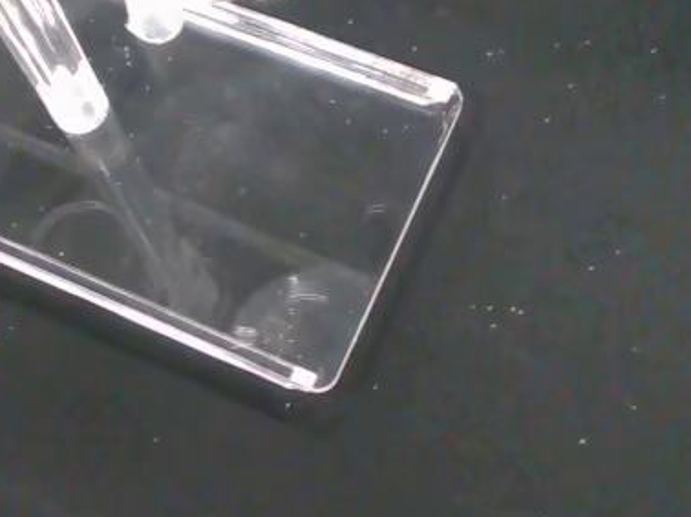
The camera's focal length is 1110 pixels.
what depth is point (659, 156) at
(in inches) A rough figure will do.
12
Estimate the distance between the camera and point (117, 353). (in inches) A rough figure will do.
12
What's the range from the camera to point (662, 53)? (in inches) A rough figure will do.
12
Tell me the distance between the camera and point (331, 506). (in inches) A rough figure will do.
11
How far off is point (148, 86) from whoever took this picture? (in inches) A rough figure will do.
12
How far into the scene is point (293, 296), counting from the camera? (in inches) A rough figure will do.
12
Could you work out the distance between point (148, 86) and point (659, 156)? (in inches) A rough figure will do.
6
What's the distance from my viewpoint to point (114, 466)? (in inches) A rough figure will do.
11
